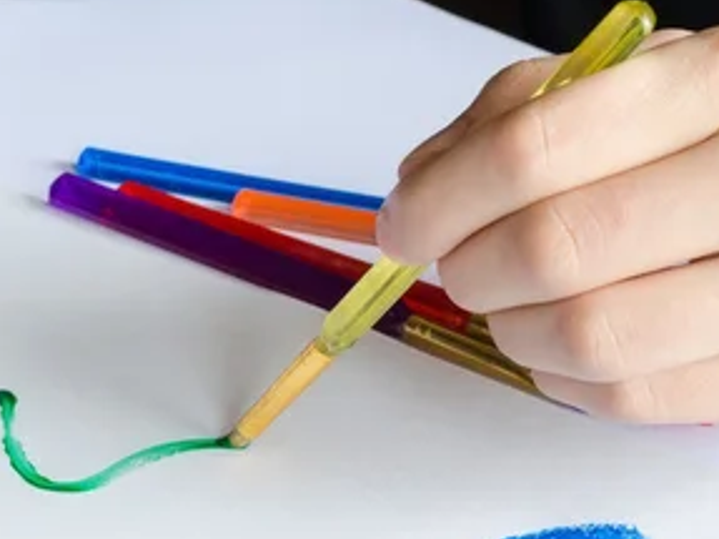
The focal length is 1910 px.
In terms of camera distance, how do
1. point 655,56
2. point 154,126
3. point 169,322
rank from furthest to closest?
point 154,126, point 169,322, point 655,56

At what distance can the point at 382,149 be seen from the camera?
2.47 feet

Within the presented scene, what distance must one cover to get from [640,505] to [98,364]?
172 mm

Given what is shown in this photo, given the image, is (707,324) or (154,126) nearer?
(707,324)

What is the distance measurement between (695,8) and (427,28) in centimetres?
21

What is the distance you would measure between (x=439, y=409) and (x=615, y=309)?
86 mm

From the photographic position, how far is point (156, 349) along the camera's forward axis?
2.01ft

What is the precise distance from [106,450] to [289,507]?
6cm

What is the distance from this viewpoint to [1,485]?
54 cm

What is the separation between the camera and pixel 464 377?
2.04 feet

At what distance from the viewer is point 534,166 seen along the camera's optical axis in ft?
1.69

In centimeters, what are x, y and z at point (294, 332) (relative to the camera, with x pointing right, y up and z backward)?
(-2, -2, -63)

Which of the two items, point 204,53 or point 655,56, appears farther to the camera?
point 204,53

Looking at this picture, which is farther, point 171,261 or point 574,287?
point 171,261

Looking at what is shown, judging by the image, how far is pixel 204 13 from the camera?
840 millimetres

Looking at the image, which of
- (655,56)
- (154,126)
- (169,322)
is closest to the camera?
(655,56)

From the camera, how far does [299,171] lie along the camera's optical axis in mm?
727

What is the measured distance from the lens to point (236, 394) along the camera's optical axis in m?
0.60

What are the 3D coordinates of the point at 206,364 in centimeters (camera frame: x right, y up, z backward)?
(-5, -3, -61)

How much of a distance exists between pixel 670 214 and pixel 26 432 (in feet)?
0.64

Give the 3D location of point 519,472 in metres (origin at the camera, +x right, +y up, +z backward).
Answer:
(0.05, -0.06, -0.58)

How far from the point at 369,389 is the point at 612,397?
8 cm

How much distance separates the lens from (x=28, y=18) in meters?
0.82
